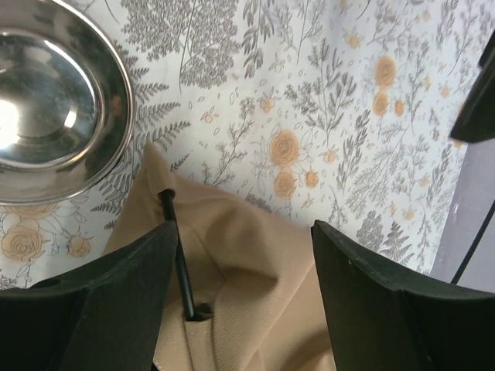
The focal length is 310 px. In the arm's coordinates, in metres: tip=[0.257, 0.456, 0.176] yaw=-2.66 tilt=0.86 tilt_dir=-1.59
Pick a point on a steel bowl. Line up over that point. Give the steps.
Steel bowl: at (67, 106)
Spot straight below the gripper: (166, 188)
Gap right in the picture ≈ -0.075 m
Gap up in the picture ≈ 0.070 m
Picture right, in the arm's axes = (cos(yaw), sin(yaw)) = (cos(-2.66), sin(-2.66)) = (-0.886, -0.463)
Picture up, in the arm's axes = (-sin(yaw), cos(yaw)) = (0.463, -0.886)
Move = gap right × picture right + gap up × picture up = -0.075 × (-0.886, -0.463) + 0.070 × (0.463, -0.886) = (0.099, -0.027) m
Target = tip + move = (0.257, 0.456) + (0.099, -0.027) = (0.356, 0.429) m
Length of the move = √(0.099² + (-0.027)²) = 0.103 m
Already lined up (within 0.02 m)? 0.103 ≥ 0.02, so no
